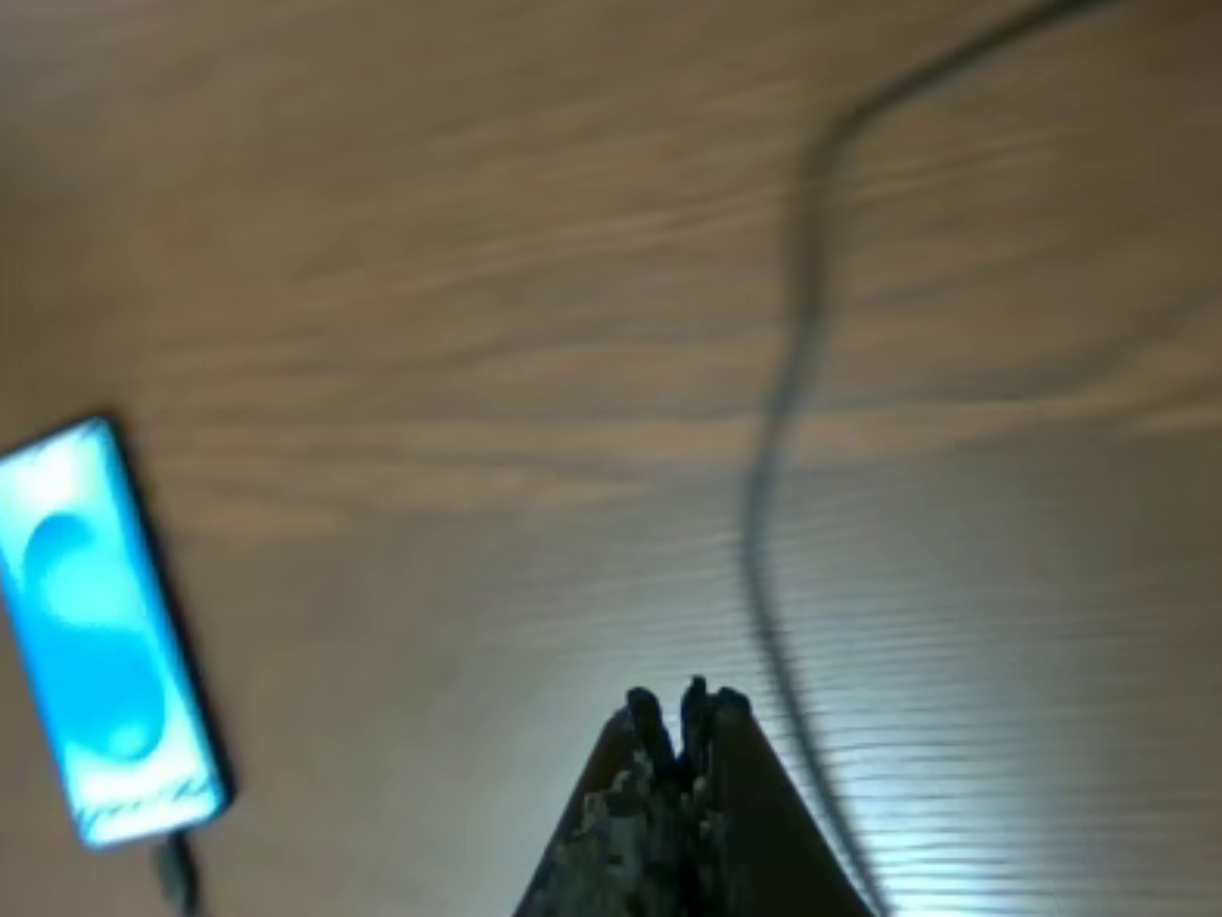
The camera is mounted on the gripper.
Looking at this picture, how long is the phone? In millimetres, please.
Approx. 155 millimeters.
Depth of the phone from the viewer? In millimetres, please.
Approx. 383 millimeters.
